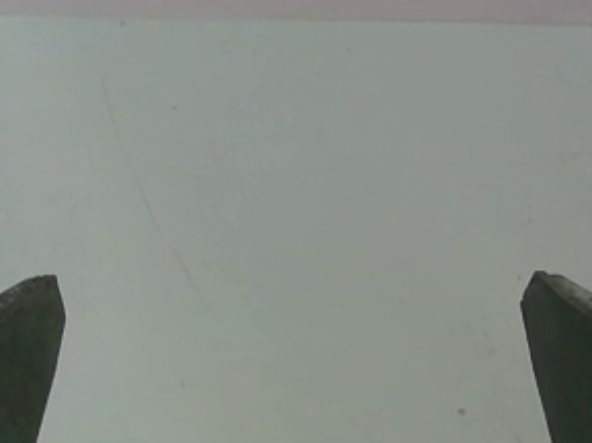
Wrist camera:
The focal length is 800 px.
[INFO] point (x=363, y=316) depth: 53 centimetres
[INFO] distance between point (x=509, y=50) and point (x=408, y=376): 48 centimetres
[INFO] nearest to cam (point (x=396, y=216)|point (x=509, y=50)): point (x=396, y=216)
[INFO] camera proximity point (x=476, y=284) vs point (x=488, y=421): point (x=488, y=421)
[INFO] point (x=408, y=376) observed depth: 51 centimetres
